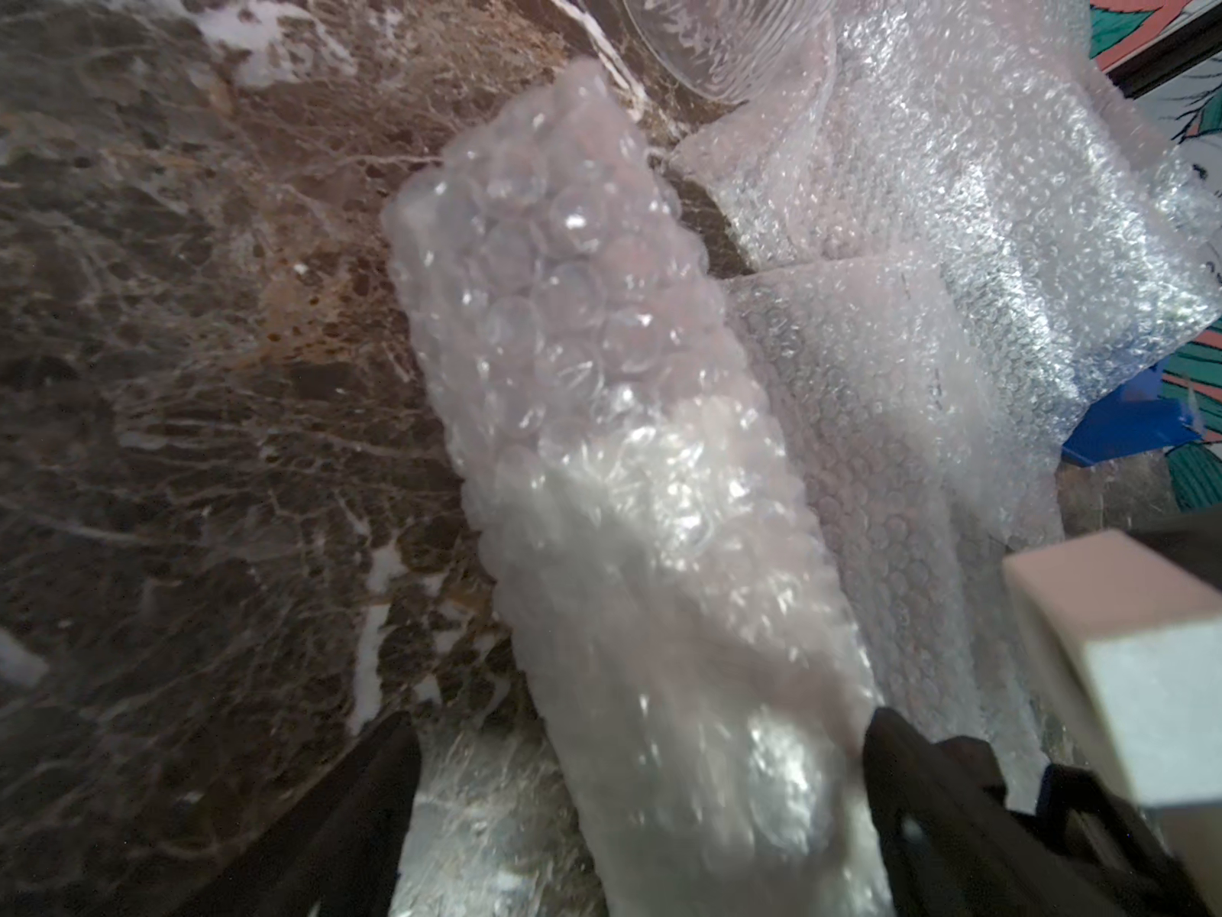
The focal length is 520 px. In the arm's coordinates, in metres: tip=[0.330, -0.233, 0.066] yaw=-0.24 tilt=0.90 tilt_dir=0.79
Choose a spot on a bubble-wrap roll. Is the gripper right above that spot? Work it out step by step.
Bubble-wrap roll: pixel (673, 606)
Going straight down, the gripper lands at: (532, 694)
Offset right in the picture: about 0.003 m
Offset up in the picture: about 0.021 m
Picture right, in the arm's axes = (cos(yaw), sin(yaw)) = (cos(-0.24), sin(-0.24)) = (0.971, -0.238)
Picture up, in the arm's axes = (-sin(yaw), cos(yaw)) = (0.238, 0.971)
Move = offset right * picture right + offset up * picture up = 0.003 * (0.971, -0.238) + 0.021 * (0.238, 0.971) = (0.008, 0.020) m
Target = tip + move = (0.330, -0.233) + (0.008, 0.020) = (0.338, -0.213) m
Distance to move = sqrt(0.008^2 + 0.020^2) = 0.022 m
Lined up (within 0.02 m)? 0.022 >= 0.02, so no
